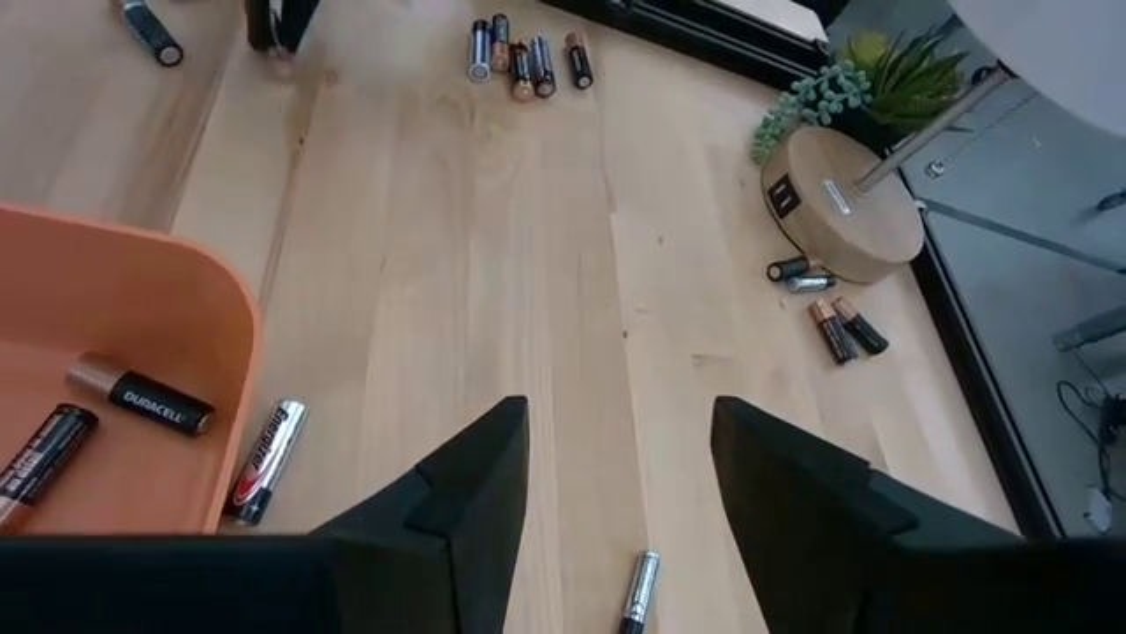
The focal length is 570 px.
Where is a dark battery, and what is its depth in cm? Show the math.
Location: (60, 437)
Edge pixels: (19, 452), (54, 478)
Size in the image = sqrt((54 - 19)^2 + (478 - 452)^2) = 44 px
Physical size: about 1.4 cm
Distance = focal length * physical size / size in the image = 570 * 1.4 / 44 = 18.1 cm
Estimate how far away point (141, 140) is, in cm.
27.4
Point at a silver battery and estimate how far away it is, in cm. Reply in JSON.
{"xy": [479, 37], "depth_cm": 39.2}
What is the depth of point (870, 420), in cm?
38.5
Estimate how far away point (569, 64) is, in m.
0.437
